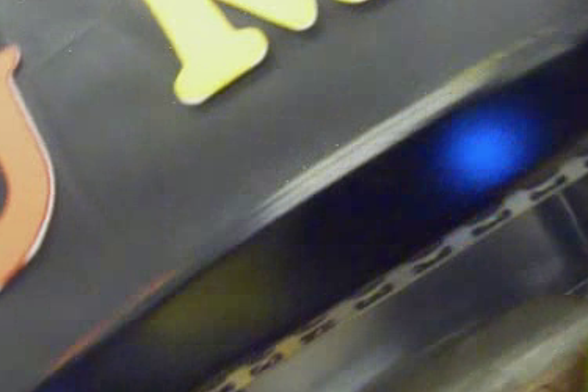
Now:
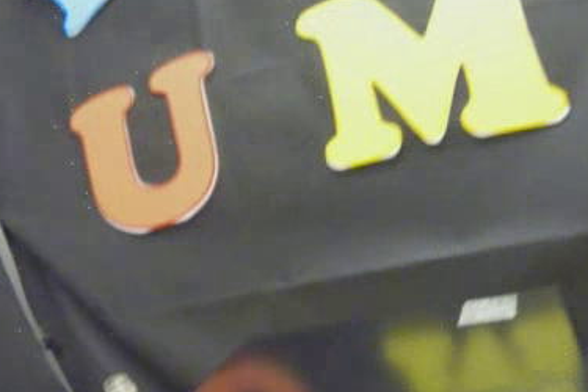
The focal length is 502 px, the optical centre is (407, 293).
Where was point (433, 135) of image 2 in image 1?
[304, 19]
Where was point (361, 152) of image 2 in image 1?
[220, 73]
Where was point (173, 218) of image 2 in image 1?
[22, 257]
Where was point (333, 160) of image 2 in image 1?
[187, 95]
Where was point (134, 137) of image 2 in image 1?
out of view
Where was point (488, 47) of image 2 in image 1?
out of view
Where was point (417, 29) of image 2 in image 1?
out of view
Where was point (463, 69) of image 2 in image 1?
out of view
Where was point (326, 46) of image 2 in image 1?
out of view
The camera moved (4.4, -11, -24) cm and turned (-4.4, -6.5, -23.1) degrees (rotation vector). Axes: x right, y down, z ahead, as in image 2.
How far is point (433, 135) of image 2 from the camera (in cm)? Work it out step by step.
Same point in image 1: (304, 19)
Lens distortion: too large to triangulate
Depth by eye: about 67.1 cm
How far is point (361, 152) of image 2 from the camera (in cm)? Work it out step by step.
Same point in image 1: (220, 73)
Lens distortion: too large to triangulate
Depth by eye: about 68.5 cm
